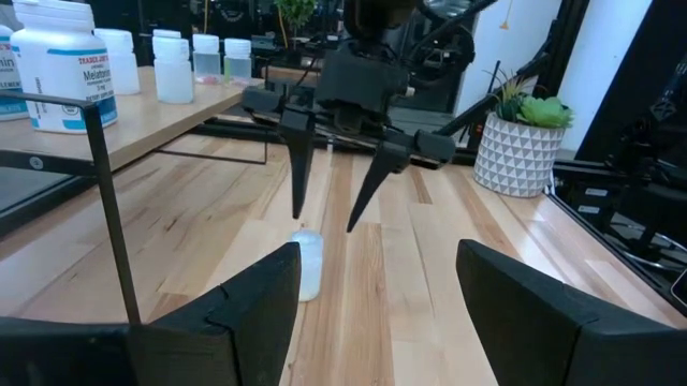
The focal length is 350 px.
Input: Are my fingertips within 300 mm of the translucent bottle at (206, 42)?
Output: no
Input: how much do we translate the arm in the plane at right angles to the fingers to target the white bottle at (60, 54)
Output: 195 mm left, 66 mm up
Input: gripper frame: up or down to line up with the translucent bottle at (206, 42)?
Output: up
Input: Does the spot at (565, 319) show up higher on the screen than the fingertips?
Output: no
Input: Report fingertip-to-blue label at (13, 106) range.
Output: 295 mm
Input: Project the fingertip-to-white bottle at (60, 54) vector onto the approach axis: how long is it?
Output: 142 mm
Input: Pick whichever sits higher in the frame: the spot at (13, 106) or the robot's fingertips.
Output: the spot at (13, 106)
